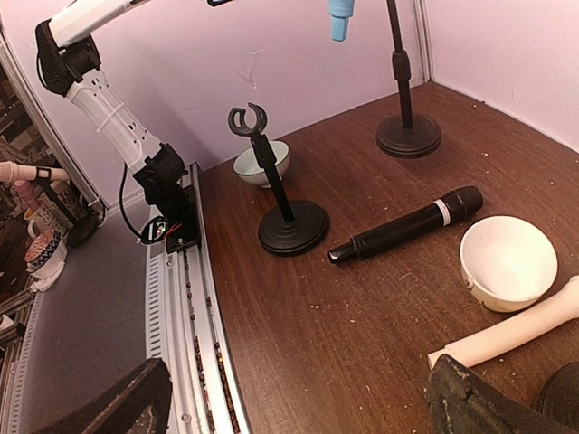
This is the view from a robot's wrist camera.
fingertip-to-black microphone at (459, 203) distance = 36.9 centimetres
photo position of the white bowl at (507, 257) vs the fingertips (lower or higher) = higher
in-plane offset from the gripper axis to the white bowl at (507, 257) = right by 25.9 centimetres; down by 8.5 centimetres
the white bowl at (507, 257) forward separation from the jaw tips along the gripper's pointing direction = 20.2 centimetres
